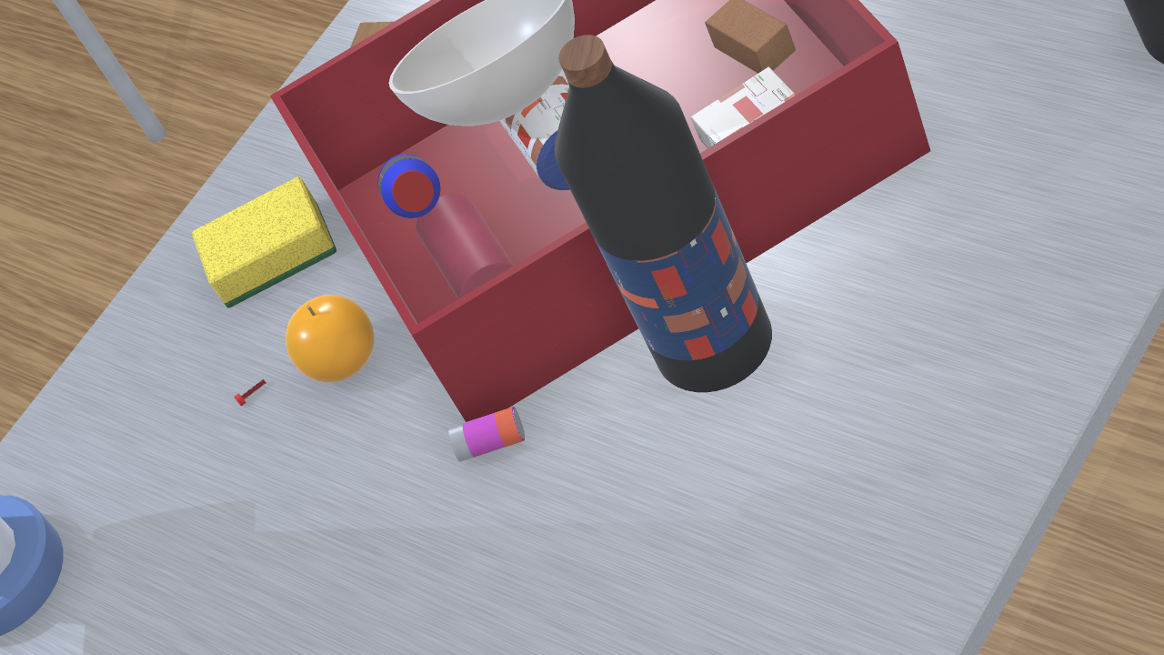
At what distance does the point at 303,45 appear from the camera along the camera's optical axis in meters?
3.467

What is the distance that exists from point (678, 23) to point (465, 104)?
0.846 feet

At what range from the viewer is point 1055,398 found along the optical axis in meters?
1.525

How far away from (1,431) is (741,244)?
1788mm

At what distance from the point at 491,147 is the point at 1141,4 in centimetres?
52.8

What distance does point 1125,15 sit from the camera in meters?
1.708

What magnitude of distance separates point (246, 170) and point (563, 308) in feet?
1.347

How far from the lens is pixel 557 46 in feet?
5.508

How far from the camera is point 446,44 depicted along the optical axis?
1.787m

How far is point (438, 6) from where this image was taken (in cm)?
178.2

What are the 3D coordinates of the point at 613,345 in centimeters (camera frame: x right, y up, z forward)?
(2.3, -1.3, 167.3)

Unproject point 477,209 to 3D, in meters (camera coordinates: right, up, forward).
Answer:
(-0.083, 0.093, 1.795)

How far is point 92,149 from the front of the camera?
347.7 centimetres

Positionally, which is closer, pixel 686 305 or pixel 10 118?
pixel 686 305

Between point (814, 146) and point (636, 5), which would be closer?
point (814, 146)

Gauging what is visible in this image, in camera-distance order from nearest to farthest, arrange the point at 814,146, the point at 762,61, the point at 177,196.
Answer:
the point at 814,146, the point at 762,61, the point at 177,196

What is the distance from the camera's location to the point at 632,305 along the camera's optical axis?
5.130 feet
